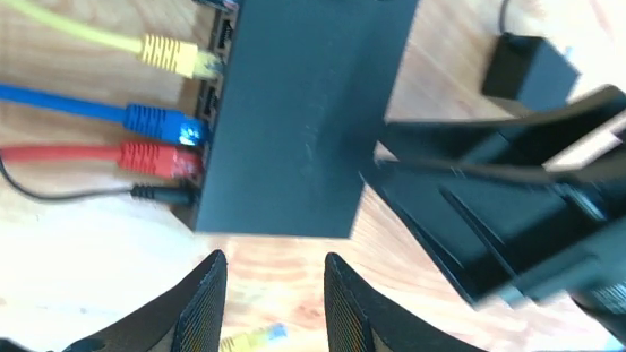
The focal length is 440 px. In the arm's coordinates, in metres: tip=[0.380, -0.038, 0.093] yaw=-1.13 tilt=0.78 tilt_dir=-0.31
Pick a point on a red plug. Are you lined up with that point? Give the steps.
Red plug: pixel (157, 160)
Going straight down, the gripper lands at: (201, 215)
Gap right in the image: about -0.016 m
Gap up in the image: about 0.025 m
Image right, in the arm's axes = (cos(yaw), sin(yaw)) = (cos(-1.13), sin(-1.13)) = (0.427, -0.904)
Image up, in the arm's axes = (-sin(yaw), cos(yaw)) = (0.904, 0.427)
Move = gap right * image right + gap up * image up = -0.016 * (0.427, -0.904) + 0.025 * (0.904, 0.427) = (0.016, 0.025) m
Target = tip + move = (0.380, -0.038) + (0.016, 0.025) = (0.396, -0.013) m
Distance to move = sqrt(0.016^2 + 0.025^2) = 0.030 m
Lined up (within 0.02 m)? 0.030 >= 0.02, so no
